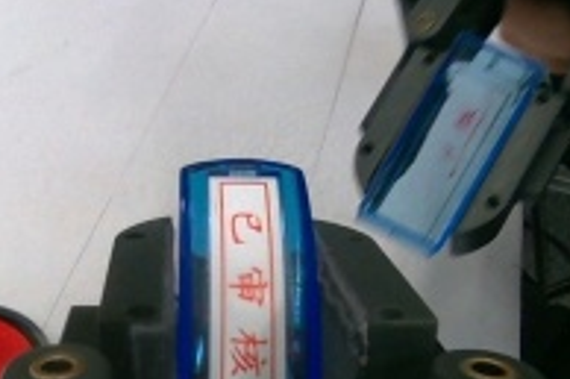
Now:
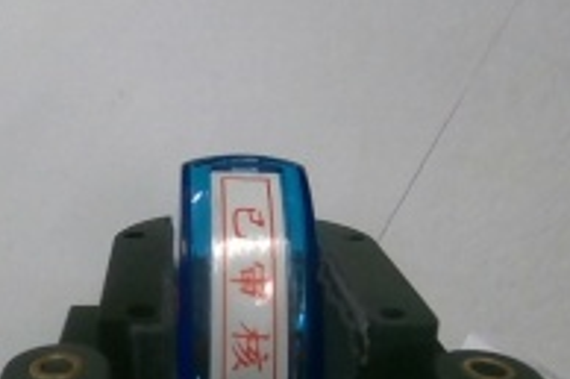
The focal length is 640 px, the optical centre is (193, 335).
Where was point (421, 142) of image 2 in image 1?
[88, 227]
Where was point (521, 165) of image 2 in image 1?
hidden
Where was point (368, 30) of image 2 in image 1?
[51, 170]
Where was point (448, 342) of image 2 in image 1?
hidden
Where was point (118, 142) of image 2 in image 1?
out of view
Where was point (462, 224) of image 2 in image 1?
hidden
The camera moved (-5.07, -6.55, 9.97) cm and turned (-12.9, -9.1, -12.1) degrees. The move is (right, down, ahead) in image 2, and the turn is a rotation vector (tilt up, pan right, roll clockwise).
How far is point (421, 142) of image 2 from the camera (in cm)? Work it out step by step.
Match in image 1: (88, 227)
Lens distortion: small
Without the rotation = (88, 227) rotated by (12.9, 9.1, 12.1) degrees = (229, 63)
Disparity in x = 229 - 421 = -192 px
Pixels from centre = 229 - 193 = 36 px
Depth = (focal length * move right - pixels from centre * move ahead) / disparity = (640 * (-5.07) - 36 * 9.97) / (-192) = (-3244.8 - 358.92) / (-192) = -3603.72 / (-192) = 18.8 cm
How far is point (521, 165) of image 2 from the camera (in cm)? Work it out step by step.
Match in image 1: hidden, so can't triangulate
Estimated depth: about 18.2 cm
